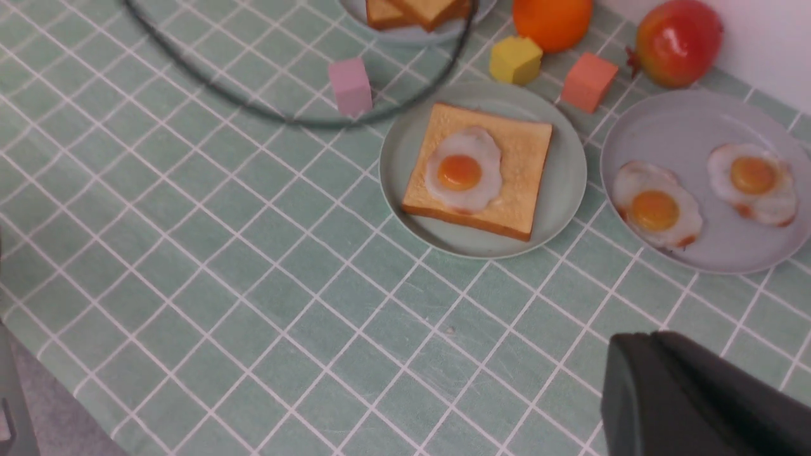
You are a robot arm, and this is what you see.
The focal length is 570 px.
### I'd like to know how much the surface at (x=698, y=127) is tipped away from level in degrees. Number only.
3

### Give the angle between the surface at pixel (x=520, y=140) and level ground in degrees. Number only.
4

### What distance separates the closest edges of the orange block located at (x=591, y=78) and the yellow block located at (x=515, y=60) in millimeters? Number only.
30

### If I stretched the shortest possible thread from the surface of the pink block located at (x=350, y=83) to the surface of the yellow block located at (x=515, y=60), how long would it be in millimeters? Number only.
121

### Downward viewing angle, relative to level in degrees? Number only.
64

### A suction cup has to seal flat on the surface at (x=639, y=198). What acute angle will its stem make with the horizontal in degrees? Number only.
78

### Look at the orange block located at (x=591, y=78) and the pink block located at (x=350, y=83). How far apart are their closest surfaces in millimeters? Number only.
186

